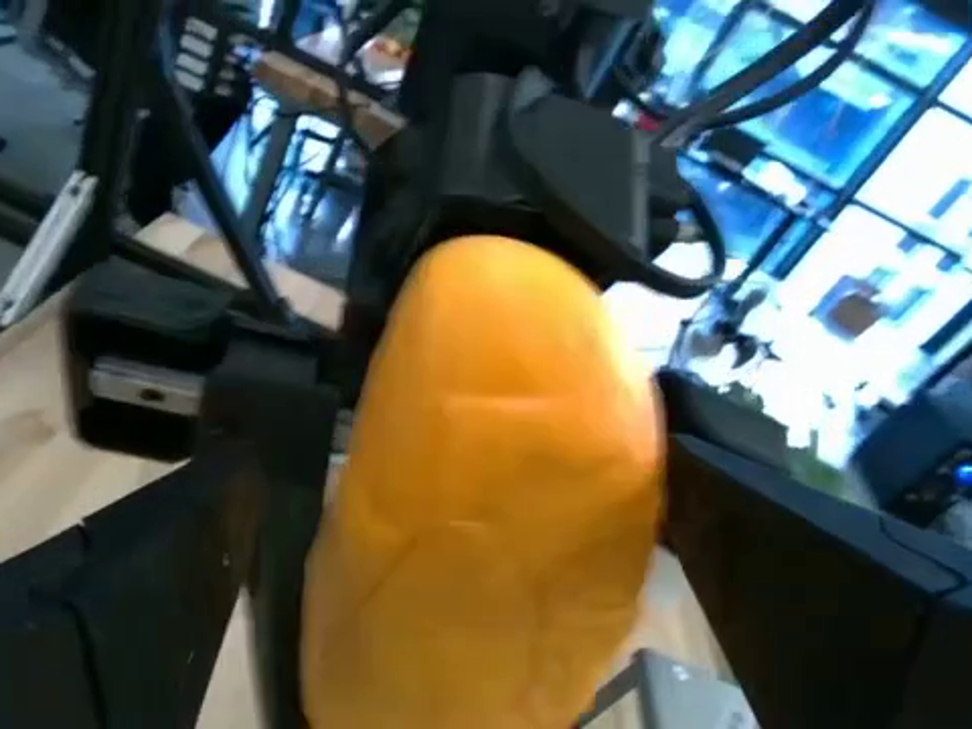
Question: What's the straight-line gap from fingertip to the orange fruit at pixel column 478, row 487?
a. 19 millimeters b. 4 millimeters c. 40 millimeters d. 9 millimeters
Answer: a

